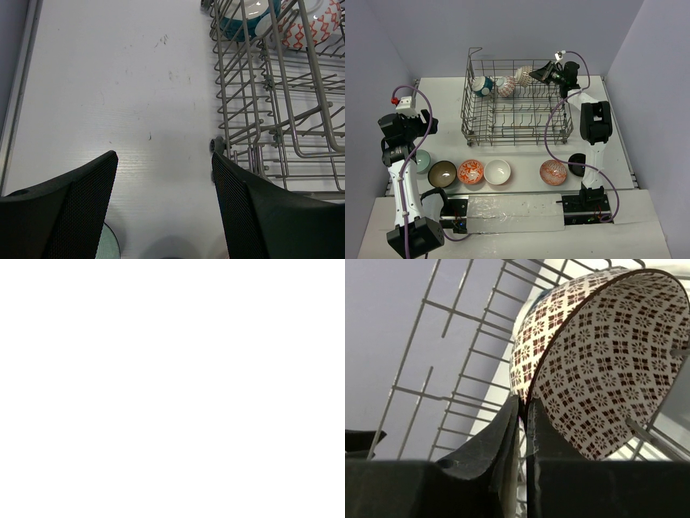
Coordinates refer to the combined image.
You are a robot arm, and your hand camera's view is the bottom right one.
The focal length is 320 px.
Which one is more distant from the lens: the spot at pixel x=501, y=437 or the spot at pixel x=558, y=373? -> spot at pixel x=558, y=373
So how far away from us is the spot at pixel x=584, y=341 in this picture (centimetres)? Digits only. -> 17.7
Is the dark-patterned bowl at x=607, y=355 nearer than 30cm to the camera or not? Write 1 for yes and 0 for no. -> 1
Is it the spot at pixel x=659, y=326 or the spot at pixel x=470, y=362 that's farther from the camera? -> spot at pixel x=470, y=362
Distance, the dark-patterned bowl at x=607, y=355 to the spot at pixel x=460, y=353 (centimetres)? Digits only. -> 68.5
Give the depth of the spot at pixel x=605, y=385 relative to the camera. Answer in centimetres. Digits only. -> 18.4
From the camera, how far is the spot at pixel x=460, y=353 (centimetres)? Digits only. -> 83.3
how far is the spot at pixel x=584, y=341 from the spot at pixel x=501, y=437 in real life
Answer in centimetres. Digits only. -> 9.9
